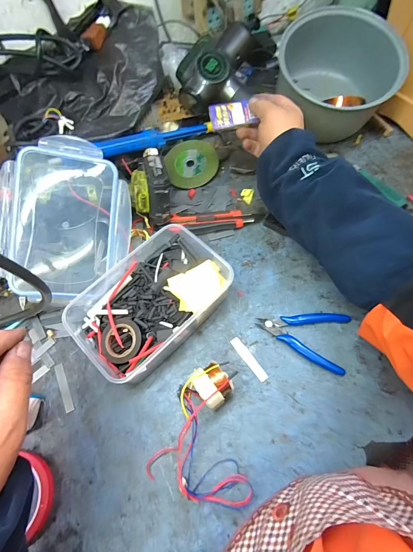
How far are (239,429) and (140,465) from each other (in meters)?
0.12

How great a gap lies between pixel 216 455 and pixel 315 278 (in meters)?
0.28

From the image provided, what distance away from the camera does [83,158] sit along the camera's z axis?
42.2cm

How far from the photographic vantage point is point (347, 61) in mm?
559

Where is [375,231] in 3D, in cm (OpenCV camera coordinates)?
(18.8, -4.9, 33.1)

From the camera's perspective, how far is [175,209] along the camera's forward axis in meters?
0.52

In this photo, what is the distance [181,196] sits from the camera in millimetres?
554

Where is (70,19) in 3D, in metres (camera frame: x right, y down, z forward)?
(-0.240, -0.451, 0.525)

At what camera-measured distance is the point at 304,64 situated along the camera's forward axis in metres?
0.60

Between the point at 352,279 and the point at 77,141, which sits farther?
the point at 77,141

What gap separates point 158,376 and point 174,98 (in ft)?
1.72

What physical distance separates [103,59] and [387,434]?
0.73 metres

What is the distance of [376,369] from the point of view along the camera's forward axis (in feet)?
1.26

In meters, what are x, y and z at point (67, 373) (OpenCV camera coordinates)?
(-0.192, 0.134, 0.411)

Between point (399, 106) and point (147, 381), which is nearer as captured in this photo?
point (147, 381)

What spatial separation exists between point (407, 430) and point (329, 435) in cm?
9.0

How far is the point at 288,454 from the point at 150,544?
0.17 m

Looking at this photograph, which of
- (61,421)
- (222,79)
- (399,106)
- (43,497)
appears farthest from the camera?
(399,106)

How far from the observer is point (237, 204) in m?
0.53

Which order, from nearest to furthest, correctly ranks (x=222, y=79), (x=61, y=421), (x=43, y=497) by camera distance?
(x=43, y=497)
(x=61, y=421)
(x=222, y=79)

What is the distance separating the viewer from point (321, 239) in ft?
1.23

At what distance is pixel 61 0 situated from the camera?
50.8 centimetres
